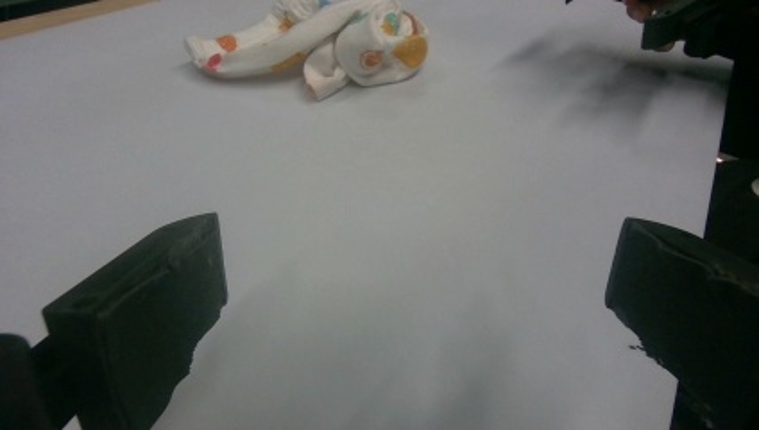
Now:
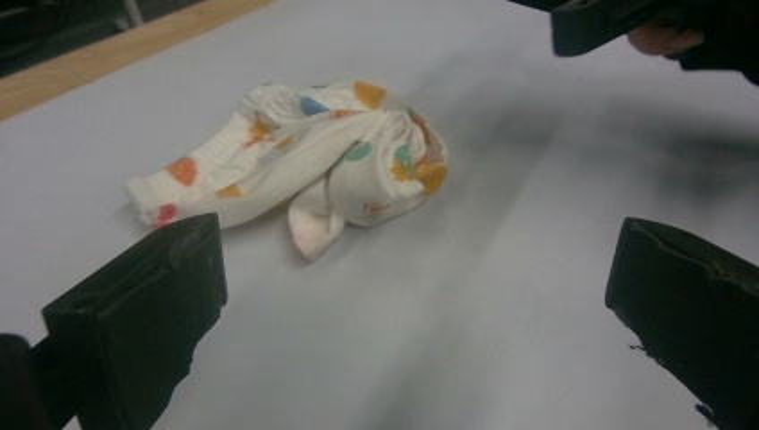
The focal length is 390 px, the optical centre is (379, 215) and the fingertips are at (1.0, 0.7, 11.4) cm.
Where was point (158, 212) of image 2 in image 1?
[207, 60]
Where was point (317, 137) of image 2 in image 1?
[329, 9]
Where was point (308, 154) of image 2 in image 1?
[321, 17]
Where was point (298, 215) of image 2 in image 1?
[310, 69]
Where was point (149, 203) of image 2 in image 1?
[202, 53]
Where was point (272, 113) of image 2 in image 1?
[297, 13]
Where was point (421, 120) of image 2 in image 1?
[410, 14]
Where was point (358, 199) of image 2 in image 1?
[357, 50]
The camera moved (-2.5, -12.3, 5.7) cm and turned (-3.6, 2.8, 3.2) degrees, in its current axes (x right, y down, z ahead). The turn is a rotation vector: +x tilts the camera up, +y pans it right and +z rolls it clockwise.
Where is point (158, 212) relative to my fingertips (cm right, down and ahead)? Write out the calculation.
Match in image 1: (207, 60)
Lens distortion: small
Corrected for the turn = (207, 60) rotated by (3.6, -2.8, -3.2) degrees = (169, 38)
Shift in y = 38 - 212 = -174 px
Pixels from centre = 38 - 215 = -177 px
Depth = (focal length * move down - pixels from centre * move ahead) / shift = (390 * (-12.3) - (-177) * 5.7) / (-174) = (-4797 - (-1008.9)) / (-174) = -3788.1 / (-174) = 21.8 cm
Right of the camera ≈ -12.5 cm
Down from the camera ≈ -0.2 cm
From the fingertips = (right, down, depth) - fingertips = (-12.5, -0.2, 21.8) - (1.0, 0.7, 11.4) = (-13.5, -0.9, 10.4) cm
Would closing now pinch that exact spot? no
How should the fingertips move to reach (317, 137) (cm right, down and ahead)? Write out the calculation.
Match in image 1: (329, 9)
Lens distortion: small
Corrected for the turn = (329, 9) rotated by (3.6, -2.8, -3.2) degrees = (295, -22)
Shift in y = -22 - 137 = -159 px
Pixels from centre = -22 - 215 = -237 px
Depth = (focal length * move down - pixels from centre * move ahead) / shift = (390 * (-12.3) - (-237) * 5.7) / (-159) = (-4797 - (-1350.9)) / (-159) = -3446.1 / (-159) = 21.7 cm
Right of the camera = (x - centre x) * depth / focal length = (317 - 379) * 21.7 / 390 = -3.4 cm
Down from the camera = (y - centre y) * depth / focal length = (137 - 215) * 21.7 / 390 = -4.3 cm
From the fingertips = (right, down, depth) - fingertips = (-3.4, -4.3, 21.7) - (1.0, 0.7, 11.4) = (-4.4, -5.0, 10.3) cm
Would closing now pinch that exact spot? no
